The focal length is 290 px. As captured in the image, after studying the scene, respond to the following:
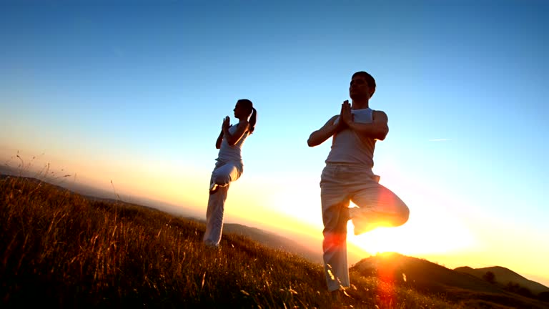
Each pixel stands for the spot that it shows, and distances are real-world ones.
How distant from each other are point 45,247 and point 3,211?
88 cm

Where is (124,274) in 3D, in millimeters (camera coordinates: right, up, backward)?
(-1204, -963, -2295)

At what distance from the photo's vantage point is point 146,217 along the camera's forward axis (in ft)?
31.2

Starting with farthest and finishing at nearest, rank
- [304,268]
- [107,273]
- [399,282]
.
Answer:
[399,282]
[304,268]
[107,273]

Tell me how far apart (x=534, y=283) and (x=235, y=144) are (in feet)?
121

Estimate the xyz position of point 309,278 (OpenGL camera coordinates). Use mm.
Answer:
(589, -2066, -4754)

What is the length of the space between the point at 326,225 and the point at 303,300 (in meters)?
1.94

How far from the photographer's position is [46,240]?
82.0 inches

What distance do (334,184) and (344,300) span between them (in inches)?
56.4

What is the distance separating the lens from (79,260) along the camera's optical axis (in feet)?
6.77

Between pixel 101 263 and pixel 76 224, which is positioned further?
pixel 76 224

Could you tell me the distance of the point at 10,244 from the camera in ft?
5.92

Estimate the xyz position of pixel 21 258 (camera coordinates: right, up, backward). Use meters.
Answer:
(-1.57, -0.64, -1.77)

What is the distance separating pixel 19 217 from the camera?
251 cm

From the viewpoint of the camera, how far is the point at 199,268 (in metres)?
2.76

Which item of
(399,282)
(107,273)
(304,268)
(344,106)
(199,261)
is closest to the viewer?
(107,273)

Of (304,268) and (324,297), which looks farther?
(304,268)

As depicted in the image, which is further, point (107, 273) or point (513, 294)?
point (513, 294)

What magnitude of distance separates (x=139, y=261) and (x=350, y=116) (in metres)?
3.06

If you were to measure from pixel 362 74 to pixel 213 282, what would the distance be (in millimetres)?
3582

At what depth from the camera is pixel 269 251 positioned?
8.10 metres

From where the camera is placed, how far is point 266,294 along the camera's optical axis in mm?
2359

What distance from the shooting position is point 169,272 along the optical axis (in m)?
2.51
